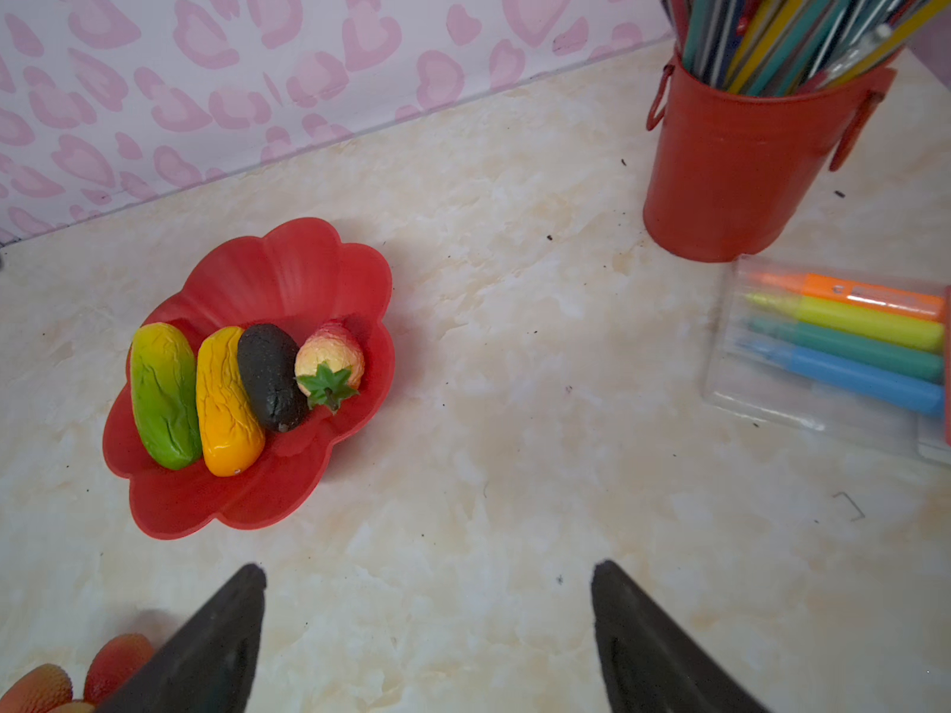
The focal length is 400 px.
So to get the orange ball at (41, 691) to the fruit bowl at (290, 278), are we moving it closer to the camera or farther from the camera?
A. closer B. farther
B
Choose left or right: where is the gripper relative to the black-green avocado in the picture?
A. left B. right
B
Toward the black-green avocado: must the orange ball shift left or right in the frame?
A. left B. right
B
